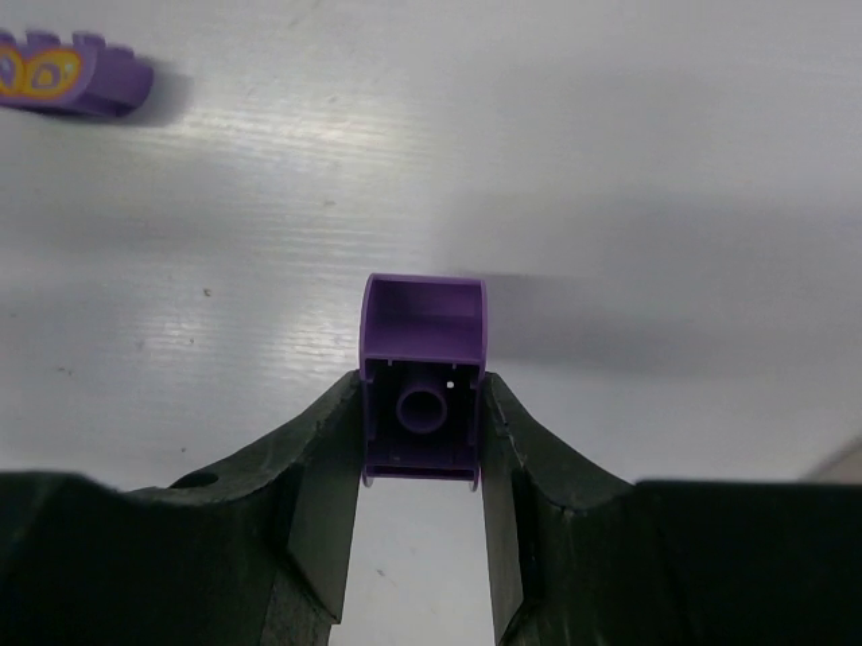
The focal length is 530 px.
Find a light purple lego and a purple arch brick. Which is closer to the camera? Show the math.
Light purple lego: at (423, 333), depth ~ 13.8 cm
Purple arch brick: at (112, 86), depth ~ 17.0 cm
Depths: 13.8 < 17.0
Closer to the camera: light purple lego
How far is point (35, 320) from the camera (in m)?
0.215
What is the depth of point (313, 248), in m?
0.204
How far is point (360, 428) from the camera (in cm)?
13.1
